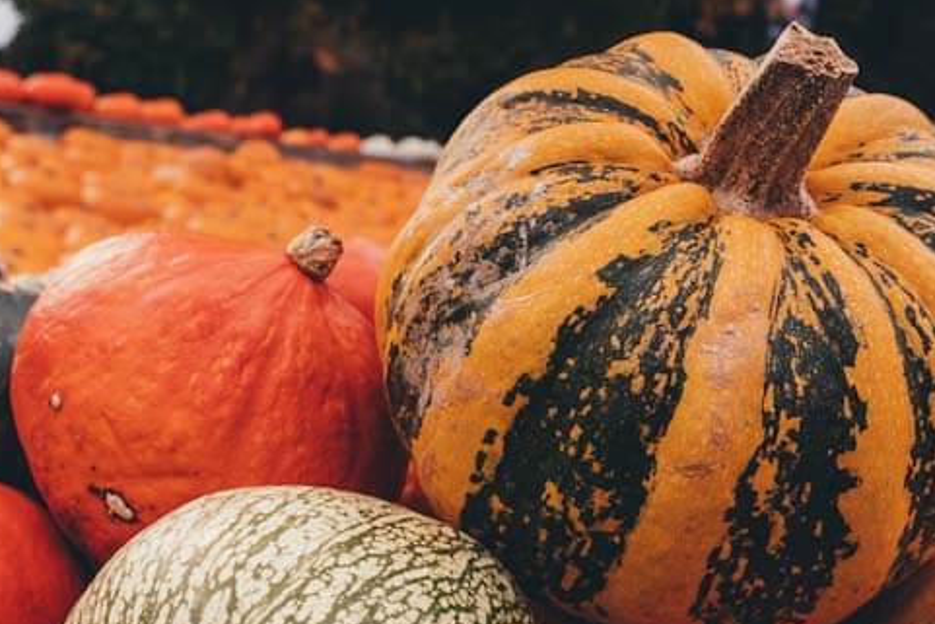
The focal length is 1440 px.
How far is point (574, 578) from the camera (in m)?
0.581
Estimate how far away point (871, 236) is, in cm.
58.2
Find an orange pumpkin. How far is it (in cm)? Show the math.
Location: (197, 380)
Edge pixels: (14, 399), (376, 360)
Apparent size = √((376 − 14)² + (399 − 360)²) = 364 px
Real size ≈ 16.5 cm
Distance from the camera = focal length × real size / apparent size = 1440 × 16.5 / 364 = 65.3 cm
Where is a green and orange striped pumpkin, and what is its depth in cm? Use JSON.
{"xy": [704, 339], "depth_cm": 54.4}
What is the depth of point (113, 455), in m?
0.645
